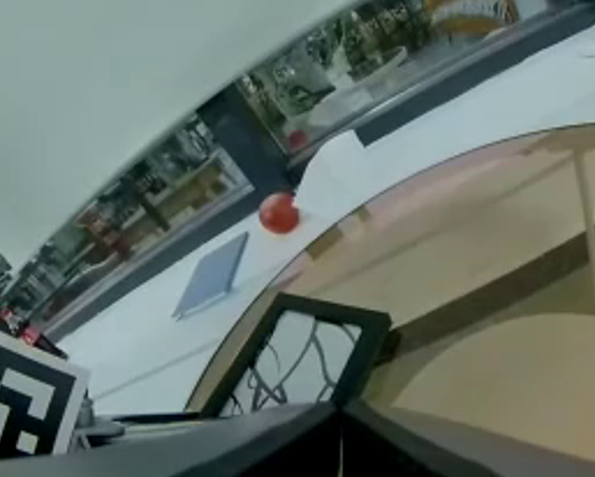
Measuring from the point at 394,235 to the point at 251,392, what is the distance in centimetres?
27.2

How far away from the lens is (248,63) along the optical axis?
0.622 meters

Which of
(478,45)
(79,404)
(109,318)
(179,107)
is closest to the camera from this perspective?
(79,404)

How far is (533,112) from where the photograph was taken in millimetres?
480

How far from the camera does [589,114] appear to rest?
0.433 metres

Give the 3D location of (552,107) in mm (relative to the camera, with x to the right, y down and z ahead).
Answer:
(407, -216, 457)

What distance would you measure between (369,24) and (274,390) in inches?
61.38

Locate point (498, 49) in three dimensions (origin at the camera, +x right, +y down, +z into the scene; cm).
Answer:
(44.3, -43.2, 65.1)

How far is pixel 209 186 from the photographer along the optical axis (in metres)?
1.088

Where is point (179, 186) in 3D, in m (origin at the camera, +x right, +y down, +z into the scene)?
(-0.391, -0.170, 1.144)

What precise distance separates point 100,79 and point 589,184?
0.848 meters

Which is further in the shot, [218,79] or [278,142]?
[278,142]

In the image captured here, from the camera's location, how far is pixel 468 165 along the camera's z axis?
15.14 inches

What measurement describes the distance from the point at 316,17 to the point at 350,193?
32.8cm

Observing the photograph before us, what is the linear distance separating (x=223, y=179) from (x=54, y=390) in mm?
932

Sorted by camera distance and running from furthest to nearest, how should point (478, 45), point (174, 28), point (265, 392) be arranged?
point (478, 45) > point (174, 28) > point (265, 392)

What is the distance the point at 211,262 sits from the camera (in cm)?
80.0

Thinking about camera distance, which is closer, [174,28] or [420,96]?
[174,28]

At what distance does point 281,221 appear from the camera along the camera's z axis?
0.668 metres

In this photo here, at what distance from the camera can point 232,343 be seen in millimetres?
388

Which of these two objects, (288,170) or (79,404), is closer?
(79,404)

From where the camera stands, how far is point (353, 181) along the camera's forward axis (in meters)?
0.599

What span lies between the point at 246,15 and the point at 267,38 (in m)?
0.057
